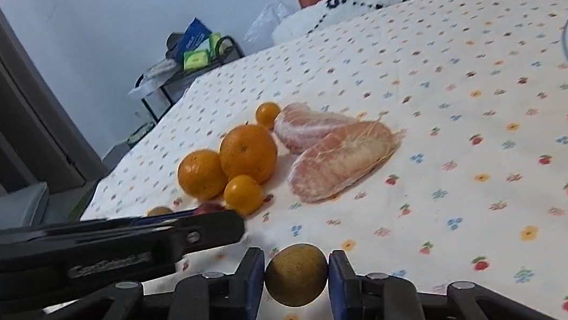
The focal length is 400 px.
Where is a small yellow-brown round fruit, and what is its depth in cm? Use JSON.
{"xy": [297, 272], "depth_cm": 12.3}
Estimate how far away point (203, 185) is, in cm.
28.8
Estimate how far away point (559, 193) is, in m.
0.162
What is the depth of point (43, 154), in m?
2.710
